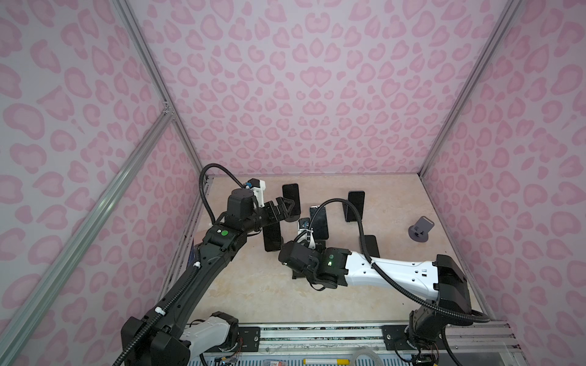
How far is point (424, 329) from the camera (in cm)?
59.9
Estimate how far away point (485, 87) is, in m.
0.85
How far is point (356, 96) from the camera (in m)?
0.94
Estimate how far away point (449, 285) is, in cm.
41.8
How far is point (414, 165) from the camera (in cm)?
123.2
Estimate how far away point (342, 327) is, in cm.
78.1
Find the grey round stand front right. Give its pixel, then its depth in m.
(419, 232), 0.957 m
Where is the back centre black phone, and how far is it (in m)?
(291, 191), 0.972 m
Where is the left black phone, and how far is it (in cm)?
(272, 235), 90.9 cm
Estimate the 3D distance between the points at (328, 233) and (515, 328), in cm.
69.1
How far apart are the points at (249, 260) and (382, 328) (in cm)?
54.1
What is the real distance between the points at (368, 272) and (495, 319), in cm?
72.6
